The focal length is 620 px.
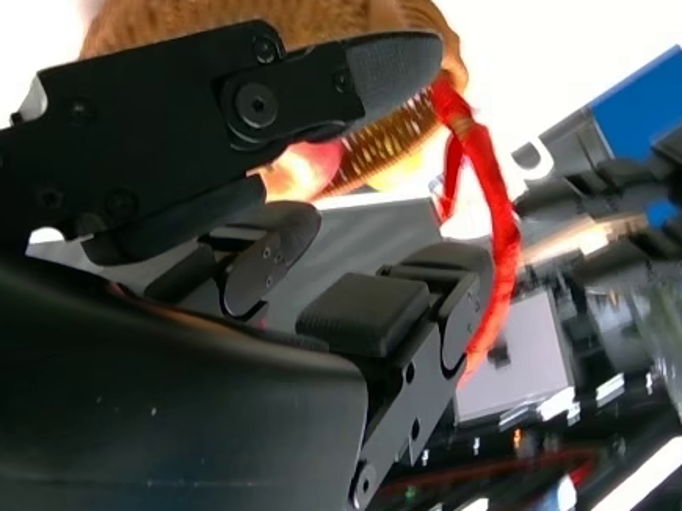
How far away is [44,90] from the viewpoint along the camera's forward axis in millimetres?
88

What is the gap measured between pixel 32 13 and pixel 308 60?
8.76 inches

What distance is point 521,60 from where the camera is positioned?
52.7 cm

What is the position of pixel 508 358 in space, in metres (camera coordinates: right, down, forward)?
(0.511, 0.310, 1.884)

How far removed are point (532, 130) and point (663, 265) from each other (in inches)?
17.99

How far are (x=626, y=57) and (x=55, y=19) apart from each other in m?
0.550

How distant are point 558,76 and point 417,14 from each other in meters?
0.379

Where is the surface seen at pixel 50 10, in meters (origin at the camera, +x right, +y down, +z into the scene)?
(-0.131, -0.111, 0.278)

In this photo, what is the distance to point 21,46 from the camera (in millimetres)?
292

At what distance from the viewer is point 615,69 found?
640mm

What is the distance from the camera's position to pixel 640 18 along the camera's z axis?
0.531 meters

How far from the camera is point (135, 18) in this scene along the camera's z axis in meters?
0.246

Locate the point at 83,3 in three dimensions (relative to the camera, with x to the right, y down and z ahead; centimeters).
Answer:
(-11.8, -11.6, 28.1)

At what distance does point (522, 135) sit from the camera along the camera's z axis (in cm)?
73.2

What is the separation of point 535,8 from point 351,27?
0.904 feet

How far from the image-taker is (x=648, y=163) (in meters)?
0.353

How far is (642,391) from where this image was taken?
4.942 meters

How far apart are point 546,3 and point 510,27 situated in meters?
0.031
